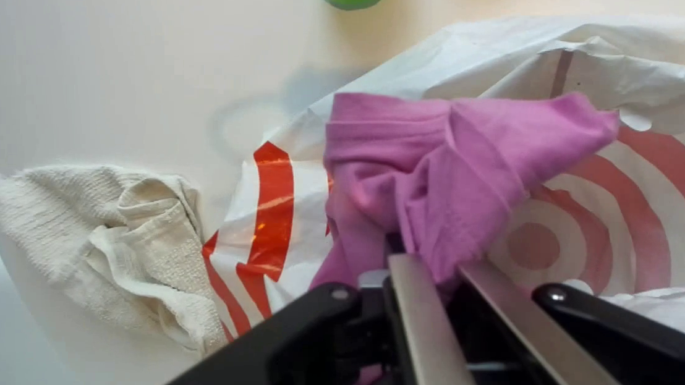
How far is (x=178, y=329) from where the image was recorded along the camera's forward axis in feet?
1.533

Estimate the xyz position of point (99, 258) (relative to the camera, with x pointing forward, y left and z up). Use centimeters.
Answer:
(47.1, 25.5, -6.9)

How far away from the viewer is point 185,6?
437mm

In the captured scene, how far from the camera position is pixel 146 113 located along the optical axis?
0.474 m

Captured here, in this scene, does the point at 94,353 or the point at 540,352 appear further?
the point at 94,353

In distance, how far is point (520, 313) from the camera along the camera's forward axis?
0.344ft

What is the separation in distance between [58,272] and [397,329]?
0.509 m

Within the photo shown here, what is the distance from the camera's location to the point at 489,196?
13.3 cm

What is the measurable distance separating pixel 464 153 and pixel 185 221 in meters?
0.394

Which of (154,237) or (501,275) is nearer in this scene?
(501,275)

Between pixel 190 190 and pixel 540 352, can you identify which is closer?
pixel 540 352

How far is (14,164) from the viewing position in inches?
20.88

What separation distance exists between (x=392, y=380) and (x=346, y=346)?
2.7 cm

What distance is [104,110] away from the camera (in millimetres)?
484

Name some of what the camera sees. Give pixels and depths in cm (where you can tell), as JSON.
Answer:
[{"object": "cream towel", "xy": [91, 241], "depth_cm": 45.9}, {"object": "pink cloth", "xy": [431, 180]}]

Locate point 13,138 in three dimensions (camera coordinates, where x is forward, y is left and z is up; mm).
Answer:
(523, 383, 63)

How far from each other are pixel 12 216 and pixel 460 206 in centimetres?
54.8

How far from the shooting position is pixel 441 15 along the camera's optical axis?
0.385 meters
